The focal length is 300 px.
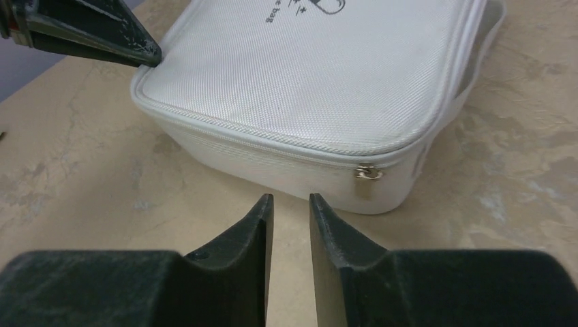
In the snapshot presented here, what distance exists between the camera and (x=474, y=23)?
16.9 cm

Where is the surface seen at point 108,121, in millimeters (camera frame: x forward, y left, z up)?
(349, 221, 56)

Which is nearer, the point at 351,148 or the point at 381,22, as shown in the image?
the point at 351,148

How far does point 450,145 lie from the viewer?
235 mm

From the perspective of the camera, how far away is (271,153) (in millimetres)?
179

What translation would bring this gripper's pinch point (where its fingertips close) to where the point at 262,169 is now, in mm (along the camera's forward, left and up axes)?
(61, 21, 14)

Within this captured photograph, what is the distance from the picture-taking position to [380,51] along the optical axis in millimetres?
177

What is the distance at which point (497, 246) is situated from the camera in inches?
7.72

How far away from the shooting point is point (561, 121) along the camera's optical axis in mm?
222

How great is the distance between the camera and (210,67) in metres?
0.214

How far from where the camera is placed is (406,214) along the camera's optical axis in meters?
0.220

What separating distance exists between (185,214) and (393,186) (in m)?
0.184

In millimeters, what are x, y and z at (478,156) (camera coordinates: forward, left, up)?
(226, -142, 9)

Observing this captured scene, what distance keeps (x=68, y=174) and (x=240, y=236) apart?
0.333 meters

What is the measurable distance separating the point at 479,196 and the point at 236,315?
0.688ft

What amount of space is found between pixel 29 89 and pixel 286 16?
1.400 ft

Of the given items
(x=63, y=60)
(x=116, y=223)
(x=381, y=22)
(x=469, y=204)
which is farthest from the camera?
(x=63, y=60)

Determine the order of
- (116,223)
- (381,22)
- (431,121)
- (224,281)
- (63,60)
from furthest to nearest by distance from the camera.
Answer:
(63,60), (116,223), (381,22), (431,121), (224,281)

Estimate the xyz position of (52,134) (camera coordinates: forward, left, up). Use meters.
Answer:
(0.365, 0.302, 0.042)

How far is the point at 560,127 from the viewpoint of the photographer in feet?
0.724

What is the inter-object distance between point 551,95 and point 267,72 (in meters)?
0.226

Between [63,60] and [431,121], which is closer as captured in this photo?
[431,121]

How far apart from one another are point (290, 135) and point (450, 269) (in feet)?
0.449

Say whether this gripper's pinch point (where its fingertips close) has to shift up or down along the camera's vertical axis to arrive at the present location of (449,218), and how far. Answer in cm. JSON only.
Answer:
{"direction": "down", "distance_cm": 2.1}

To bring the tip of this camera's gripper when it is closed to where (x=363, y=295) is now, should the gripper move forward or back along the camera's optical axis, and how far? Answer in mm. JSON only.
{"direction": "back", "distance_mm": 100}

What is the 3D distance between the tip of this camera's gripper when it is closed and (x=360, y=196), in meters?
0.059

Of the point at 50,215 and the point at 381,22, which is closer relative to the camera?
the point at 381,22
